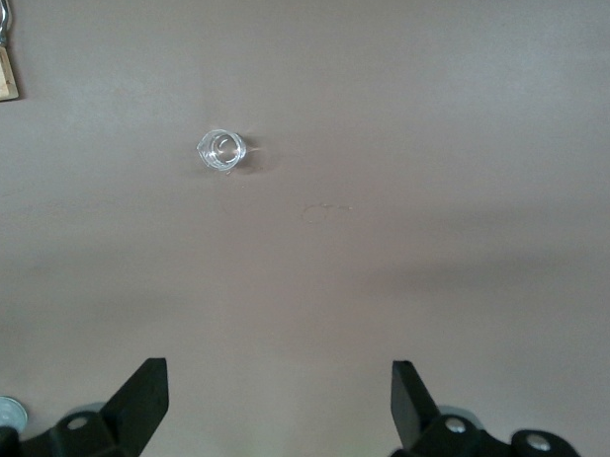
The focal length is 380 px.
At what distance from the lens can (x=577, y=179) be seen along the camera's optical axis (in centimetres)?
51.6

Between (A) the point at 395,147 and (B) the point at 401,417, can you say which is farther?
(A) the point at 395,147

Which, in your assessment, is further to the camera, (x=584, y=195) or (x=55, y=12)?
(x=584, y=195)

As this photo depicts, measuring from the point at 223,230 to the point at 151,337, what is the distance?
0.665ft

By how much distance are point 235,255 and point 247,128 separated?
176 mm

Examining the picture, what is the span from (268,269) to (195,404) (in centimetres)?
25.3

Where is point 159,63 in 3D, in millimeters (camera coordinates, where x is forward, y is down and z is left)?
(491, -213, 187)

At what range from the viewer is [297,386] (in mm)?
589

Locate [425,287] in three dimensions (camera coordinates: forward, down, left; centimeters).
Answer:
(55.2, 8.6, -17.4)

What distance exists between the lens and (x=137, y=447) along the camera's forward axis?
0.402 ft

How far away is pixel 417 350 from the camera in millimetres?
573

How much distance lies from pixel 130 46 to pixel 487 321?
621 mm

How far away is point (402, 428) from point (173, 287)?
0.484 meters

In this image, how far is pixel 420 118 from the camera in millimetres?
502

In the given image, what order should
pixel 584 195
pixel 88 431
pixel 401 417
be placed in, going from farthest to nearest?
pixel 584 195 → pixel 401 417 → pixel 88 431

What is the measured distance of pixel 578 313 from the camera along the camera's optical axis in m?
0.557

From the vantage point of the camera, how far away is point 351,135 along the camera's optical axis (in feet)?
1.665

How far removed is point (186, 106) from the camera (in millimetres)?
502

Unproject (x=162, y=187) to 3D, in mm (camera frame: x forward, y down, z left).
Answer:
(526, -57, 195)

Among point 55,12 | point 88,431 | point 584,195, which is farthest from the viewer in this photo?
point 584,195

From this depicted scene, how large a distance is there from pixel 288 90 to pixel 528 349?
0.517 meters

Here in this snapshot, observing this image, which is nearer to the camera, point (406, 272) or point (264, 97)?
point (264, 97)

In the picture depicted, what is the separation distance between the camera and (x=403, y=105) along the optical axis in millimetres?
498
